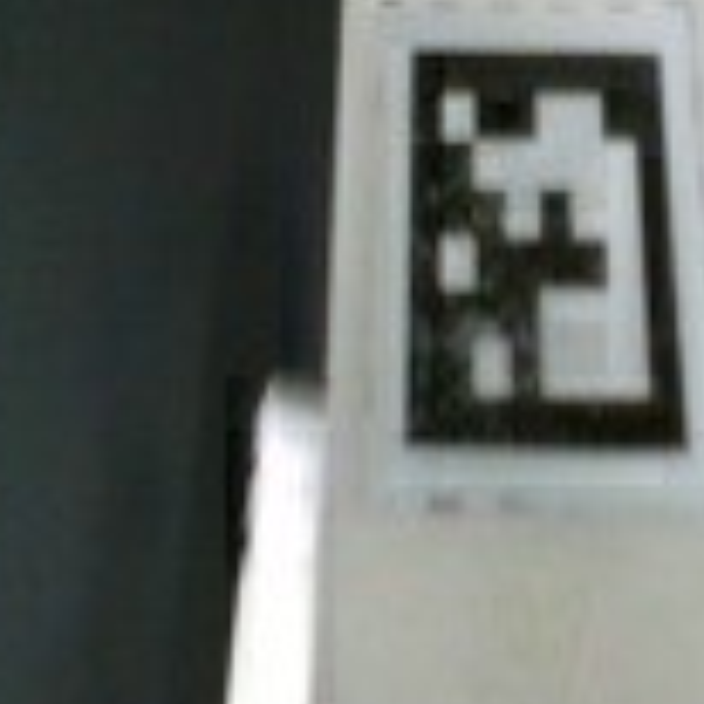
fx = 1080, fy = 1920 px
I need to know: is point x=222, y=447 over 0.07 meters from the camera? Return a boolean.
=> true
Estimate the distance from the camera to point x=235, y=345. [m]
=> 0.169 meters
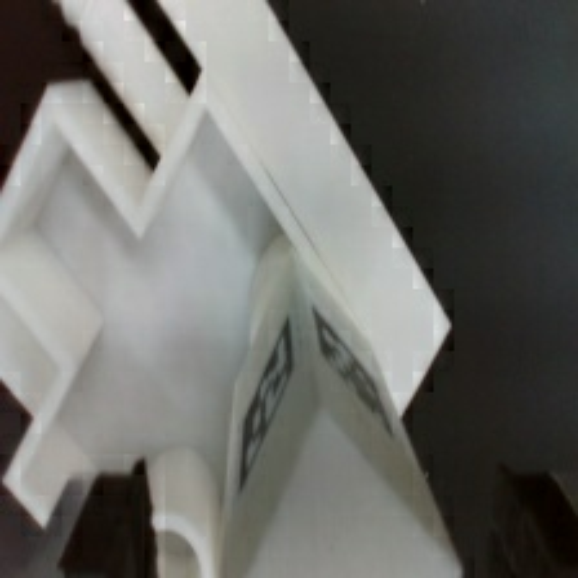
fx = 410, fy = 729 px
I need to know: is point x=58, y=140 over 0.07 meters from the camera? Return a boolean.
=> true
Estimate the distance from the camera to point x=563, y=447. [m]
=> 0.183 meters
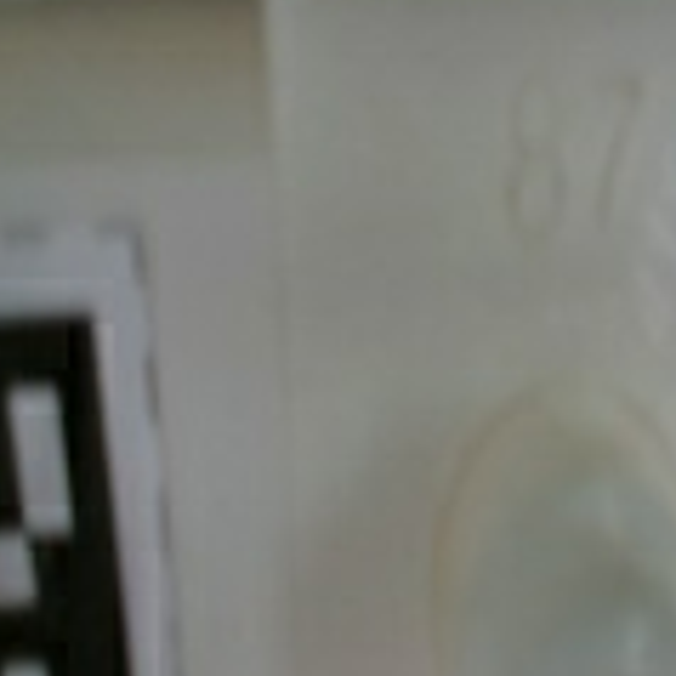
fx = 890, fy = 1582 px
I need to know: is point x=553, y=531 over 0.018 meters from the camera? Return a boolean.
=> true
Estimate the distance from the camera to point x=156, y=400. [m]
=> 0.050 meters
